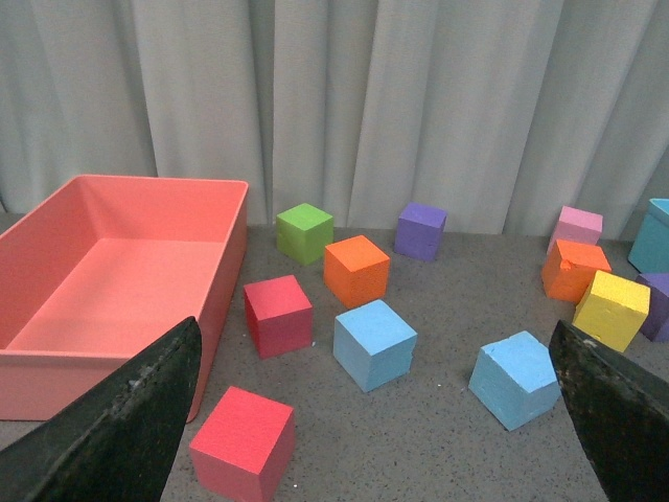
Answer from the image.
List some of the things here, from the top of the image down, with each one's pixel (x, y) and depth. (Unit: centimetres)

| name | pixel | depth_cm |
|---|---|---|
| gray curtain | [500, 116] | 60.0 |
| pink cube | [573, 225] | 62.2 |
| purple cube | [420, 227] | 61.1 |
| green cube | [303, 230] | 58.2 |
| light blue cube | [649, 251] | 62.4 |
| pink plastic bin | [104, 267] | 58.1 |
| orange cube | [569, 268] | 54.3 |
| orange cube | [355, 270] | 50.5 |
| yellow cube | [613, 310] | 47.4 |
| pink cube | [278, 312] | 43.4 |
| purple cube | [655, 326] | 51.0 |
| light blue cube | [372, 343] | 40.5 |
| light blue cube | [514, 377] | 37.6 |
| pink cube | [243, 451] | 30.5 |

